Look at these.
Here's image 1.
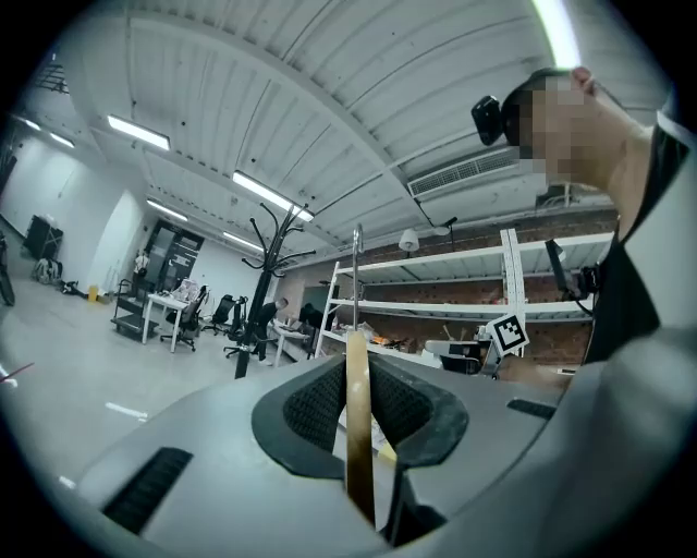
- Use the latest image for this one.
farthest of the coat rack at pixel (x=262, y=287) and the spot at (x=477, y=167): spot at (x=477, y=167)
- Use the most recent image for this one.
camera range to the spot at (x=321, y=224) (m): 3.10
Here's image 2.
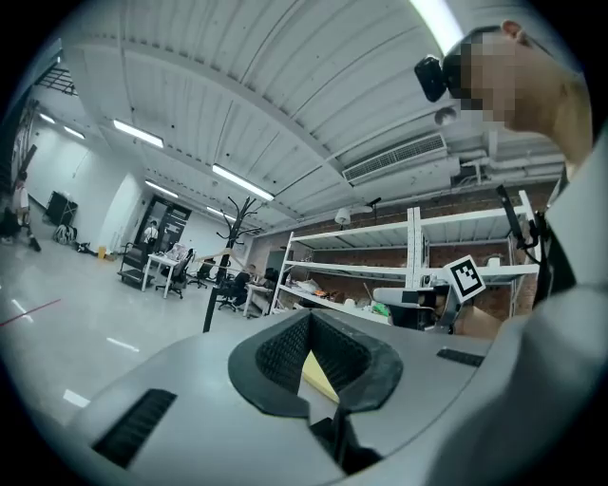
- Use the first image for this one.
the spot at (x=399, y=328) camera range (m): 2.02
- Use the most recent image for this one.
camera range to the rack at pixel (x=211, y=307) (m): 0.90
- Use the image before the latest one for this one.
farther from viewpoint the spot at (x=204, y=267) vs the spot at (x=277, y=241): spot at (x=204, y=267)
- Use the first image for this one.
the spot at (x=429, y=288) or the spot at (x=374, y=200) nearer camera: spot at (x=429, y=288)
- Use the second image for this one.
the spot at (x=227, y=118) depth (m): 1.43
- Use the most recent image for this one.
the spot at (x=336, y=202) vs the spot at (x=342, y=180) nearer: spot at (x=342, y=180)
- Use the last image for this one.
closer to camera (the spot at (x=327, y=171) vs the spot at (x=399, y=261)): spot at (x=399, y=261)
